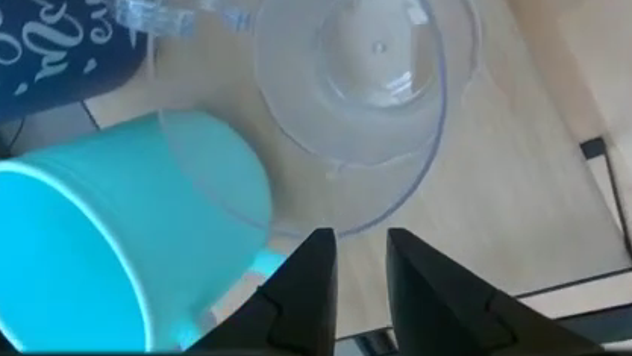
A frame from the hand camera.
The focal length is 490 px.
- viewer distance to point (50, 193): 181 mm
- extra depth of point (247, 124) over point (546, 99): 54 mm
- depth reading for point (391, 349): 231 mm
- direct distance point (247, 124)–point (426, 285): 149 mm
